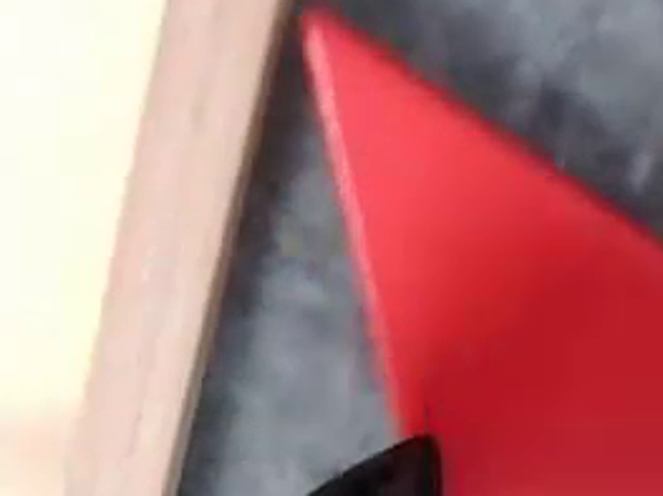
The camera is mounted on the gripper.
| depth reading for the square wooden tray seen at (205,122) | 12.5 cm |
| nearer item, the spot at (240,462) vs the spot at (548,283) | the spot at (548,283) |
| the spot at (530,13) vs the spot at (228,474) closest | the spot at (530,13) |
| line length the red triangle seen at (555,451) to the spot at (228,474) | 4.1 cm |
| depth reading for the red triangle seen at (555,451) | 12.7 cm |
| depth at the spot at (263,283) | 13.5 cm |
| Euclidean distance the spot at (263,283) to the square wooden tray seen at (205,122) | 2.1 cm |
